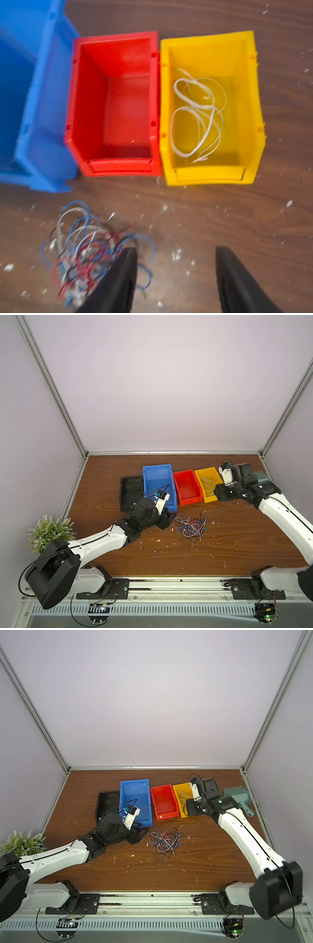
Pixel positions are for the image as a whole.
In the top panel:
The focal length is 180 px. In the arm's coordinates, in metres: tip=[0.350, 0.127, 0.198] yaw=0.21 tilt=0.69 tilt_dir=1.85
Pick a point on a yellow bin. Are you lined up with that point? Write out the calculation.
Yellow bin: at (248, 108)
Where the gripper would land, going straight down: (176, 220)
Gap right in the picture ≈ 0.101 m
Gap up in the picture ≈ 0.142 m
Picture right, in the arm's axes = (cos(yaw), sin(yaw)) = (cos(0.21), sin(0.21)) = (0.978, 0.208)
Picture up, in the arm's axes = (-sin(yaw), cos(yaw)) = (-0.208, 0.978)
Move = gap right × picture right + gap up × picture up = 0.101 × (0.978, 0.208) + 0.142 × (-0.208, 0.978) = (0.069, 0.160) m
Goal = tip + move = (0.350, 0.127) + (0.069, 0.160) = (0.419, 0.287) m
Distance to move = √(0.069² + 0.160²) = 0.174 m
Lined up (within 0.02 m)? 0.174 ≥ 0.02, so no
